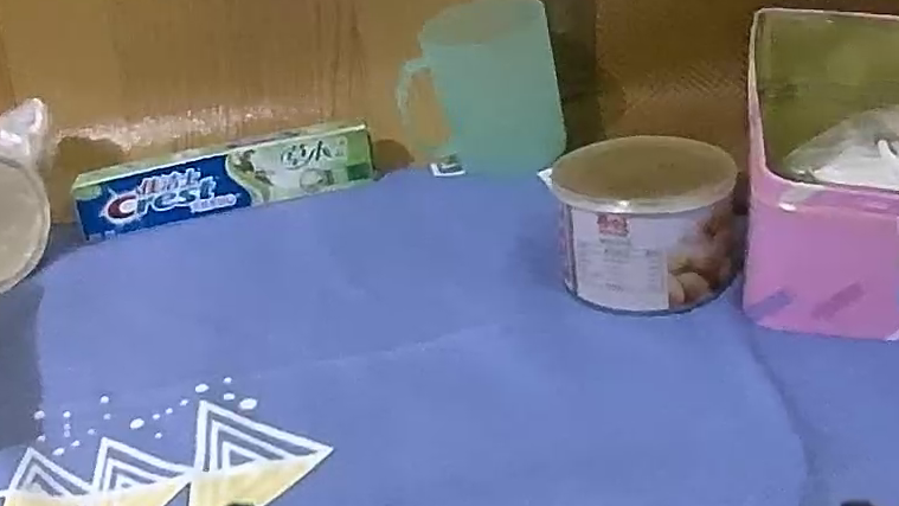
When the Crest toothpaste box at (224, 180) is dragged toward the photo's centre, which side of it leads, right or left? right
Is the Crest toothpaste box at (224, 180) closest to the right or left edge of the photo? left
